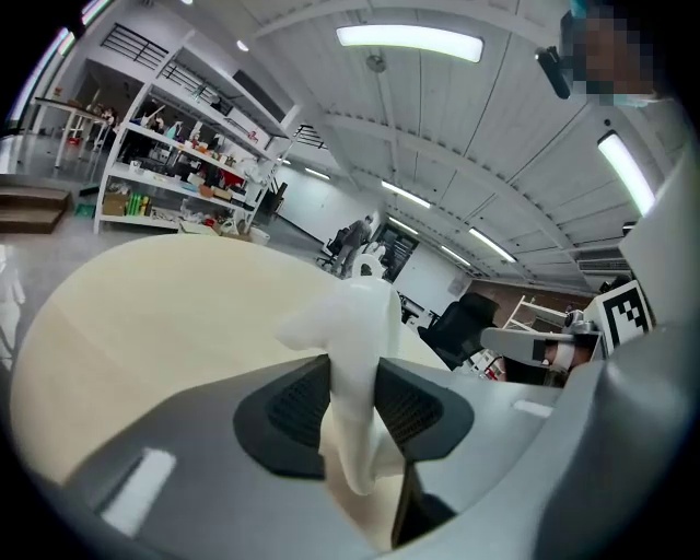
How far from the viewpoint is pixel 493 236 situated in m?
3.117

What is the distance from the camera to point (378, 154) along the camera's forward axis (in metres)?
3.058

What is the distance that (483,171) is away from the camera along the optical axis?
169.0 centimetres

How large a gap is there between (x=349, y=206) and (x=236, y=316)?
5.299 metres

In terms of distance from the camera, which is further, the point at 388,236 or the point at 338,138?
the point at 388,236

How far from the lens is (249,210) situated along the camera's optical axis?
213.2 centimetres

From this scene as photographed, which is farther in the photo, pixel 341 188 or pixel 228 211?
pixel 341 188

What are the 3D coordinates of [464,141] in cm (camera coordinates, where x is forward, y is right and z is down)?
(151.5, 151.9, -176.4)

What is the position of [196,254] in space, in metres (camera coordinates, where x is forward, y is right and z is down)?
(0.327, -0.384, -0.055)

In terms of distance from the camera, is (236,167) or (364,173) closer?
(236,167)

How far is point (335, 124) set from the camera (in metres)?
2.355

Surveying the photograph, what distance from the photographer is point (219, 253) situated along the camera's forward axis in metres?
0.404

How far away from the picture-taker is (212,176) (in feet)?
9.516

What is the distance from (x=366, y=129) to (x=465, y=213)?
8.984 feet

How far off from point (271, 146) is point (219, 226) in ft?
5.195

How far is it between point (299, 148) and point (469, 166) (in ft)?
17.050

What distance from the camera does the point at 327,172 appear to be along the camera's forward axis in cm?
490.5
